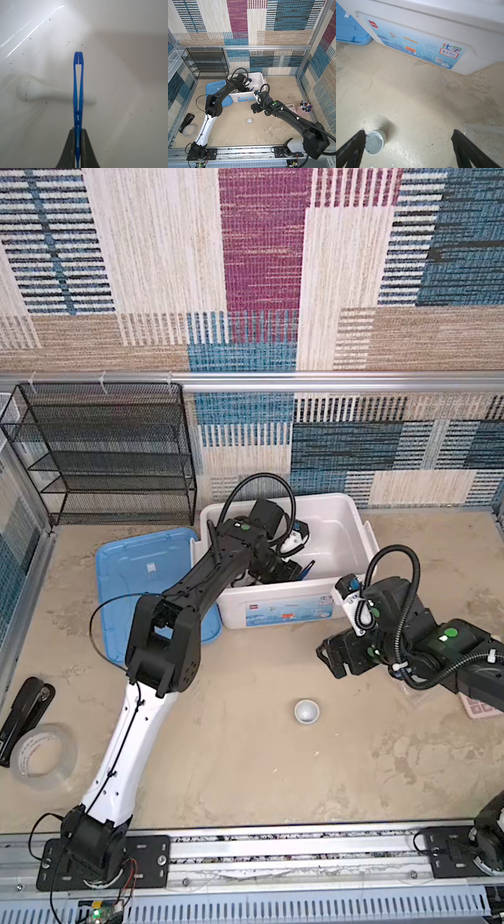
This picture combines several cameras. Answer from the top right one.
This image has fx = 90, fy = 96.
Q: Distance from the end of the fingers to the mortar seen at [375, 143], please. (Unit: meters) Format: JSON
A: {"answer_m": 0.166}
